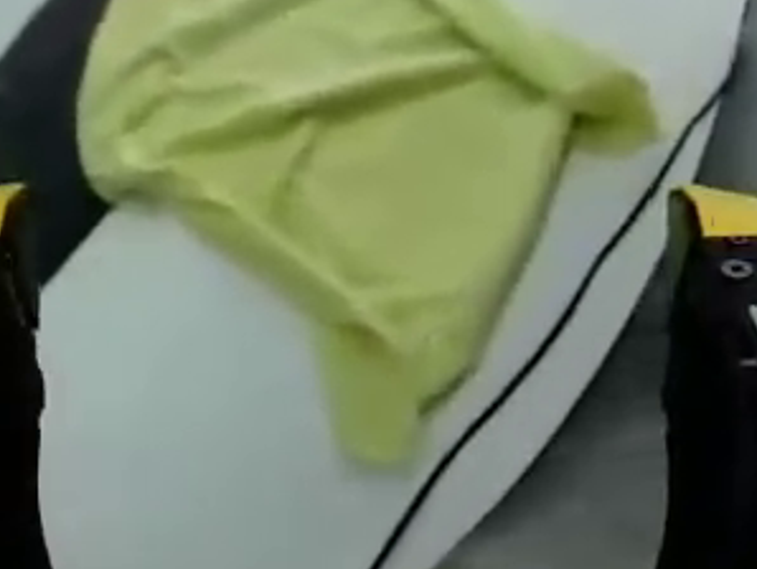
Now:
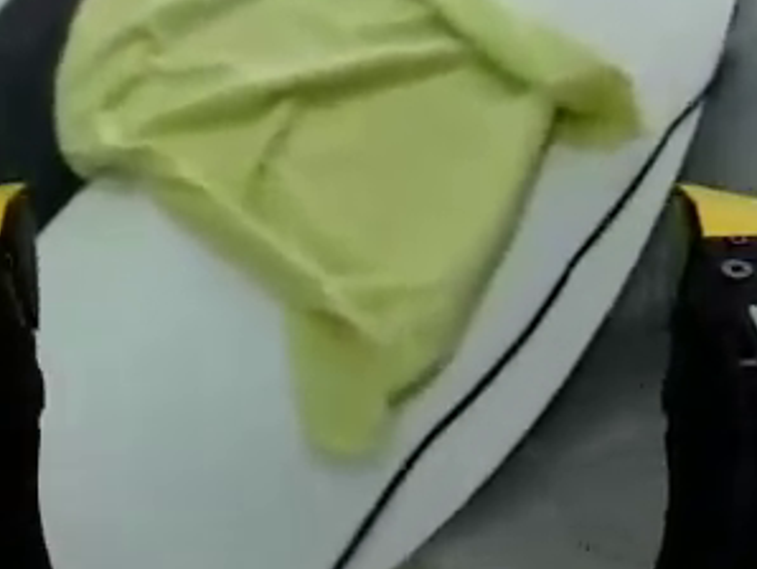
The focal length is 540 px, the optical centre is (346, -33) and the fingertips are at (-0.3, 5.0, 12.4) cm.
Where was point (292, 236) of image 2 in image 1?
[318, 251]
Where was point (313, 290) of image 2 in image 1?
[341, 305]
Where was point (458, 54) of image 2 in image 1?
[475, 64]
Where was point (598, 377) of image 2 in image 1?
[625, 373]
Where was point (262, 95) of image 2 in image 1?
[285, 113]
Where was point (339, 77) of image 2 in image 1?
[360, 92]
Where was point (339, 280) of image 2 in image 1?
[364, 293]
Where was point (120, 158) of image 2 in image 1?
[144, 181]
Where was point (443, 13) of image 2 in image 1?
[458, 24]
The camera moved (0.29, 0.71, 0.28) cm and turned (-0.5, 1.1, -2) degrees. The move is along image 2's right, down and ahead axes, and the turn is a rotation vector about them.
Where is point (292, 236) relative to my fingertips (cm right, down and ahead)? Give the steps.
In image 1: (318, 251)
Lens distortion: too large to triangulate
Depth by eye ≈ 23.7 cm
Right of the camera ≈ -2.6 cm
Down from the camera ≈ 13.0 cm
Offset = (right, down, depth) − fingertips = (-2.6, 13.0, 23.7) − (-0.3, 5.0, 12.4) = (-2.3, 8.0, 11.3) cm
Between the fingers? no
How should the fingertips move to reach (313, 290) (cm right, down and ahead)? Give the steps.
In image 1: (341, 305)
Lens distortion: too large to triangulate
Depth by eye ≈ 20.8 cm
Right of the camera ≈ -1.4 cm
Down from the camera ≈ 14.4 cm
Offset = (right, down, depth) − fingertips = (-1.4, 14.4, 20.8) − (-0.3, 5.0, 12.4) = (-1.1, 9.4, 8.4) cm
Between the fingers? no
